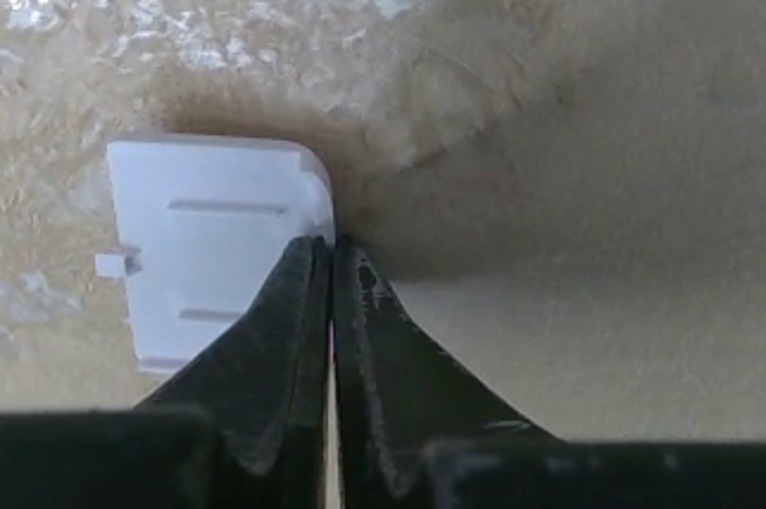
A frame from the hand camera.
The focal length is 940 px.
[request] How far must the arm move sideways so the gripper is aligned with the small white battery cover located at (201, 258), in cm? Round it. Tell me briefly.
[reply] Probably 2 centimetres to the left.
